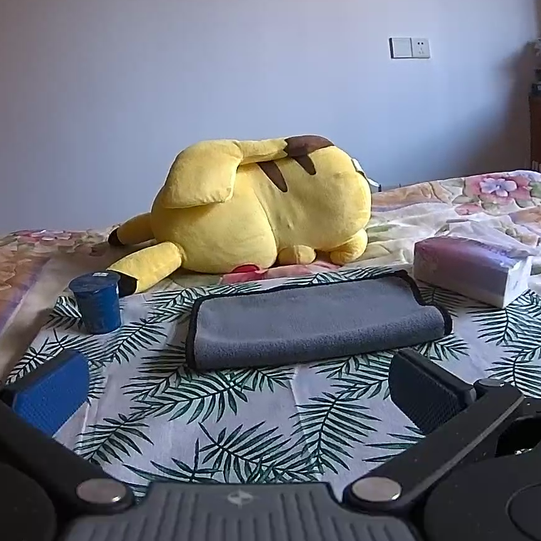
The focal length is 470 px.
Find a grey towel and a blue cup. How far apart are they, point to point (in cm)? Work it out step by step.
Grey towel: at (305, 321), depth ≈ 55.8 cm
Blue cup: at (96, 291), depth ≈ 57.6 cm
Gap across the image ≈ 26.4 cm
Depth gap = 57.6 - 55.8 = 1.8 cm
Distance = √(gap across the image² + depth gap²) = √(26.4² + 1.8²) = 26.5 cm
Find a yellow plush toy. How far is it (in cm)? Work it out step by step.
Location: (263, 203)
Opposite edges: (227, 140), (244, 263)
Size in the image = √((244 - 227)² + (263 - 140)²) = 124 px
Actual size ≈ 21.8 cm
Depth = focal length × actual size / size in the image = 470 × 21.8 / 124 = 82.6 cm
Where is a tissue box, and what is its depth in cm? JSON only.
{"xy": [489, 274], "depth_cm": 55.1}
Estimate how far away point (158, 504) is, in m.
0.06
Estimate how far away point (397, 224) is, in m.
0.96
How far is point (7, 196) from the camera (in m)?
1.85
